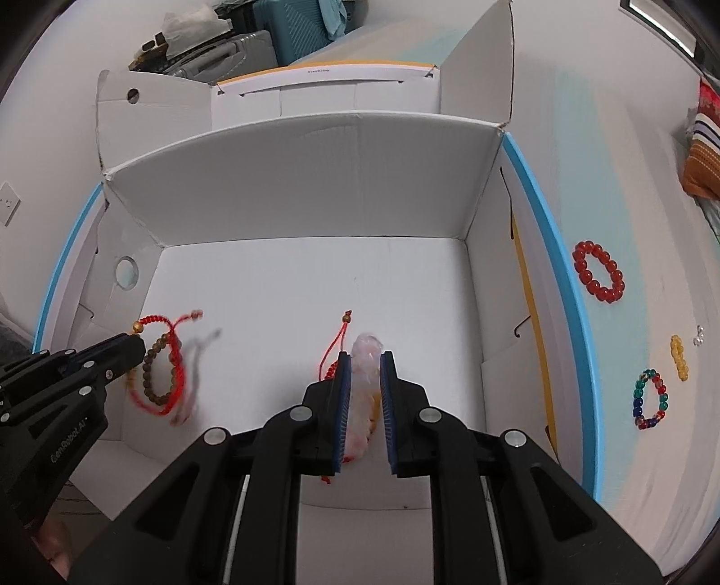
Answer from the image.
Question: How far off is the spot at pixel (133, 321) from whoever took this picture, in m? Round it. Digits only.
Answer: 0.21

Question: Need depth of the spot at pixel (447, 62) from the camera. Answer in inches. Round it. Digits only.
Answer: 10

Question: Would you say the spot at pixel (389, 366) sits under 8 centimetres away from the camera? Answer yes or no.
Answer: No

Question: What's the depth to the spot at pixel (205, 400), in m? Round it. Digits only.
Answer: 0.19

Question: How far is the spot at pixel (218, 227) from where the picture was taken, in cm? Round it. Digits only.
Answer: 23

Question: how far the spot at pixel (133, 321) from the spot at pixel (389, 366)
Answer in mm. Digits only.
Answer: 270

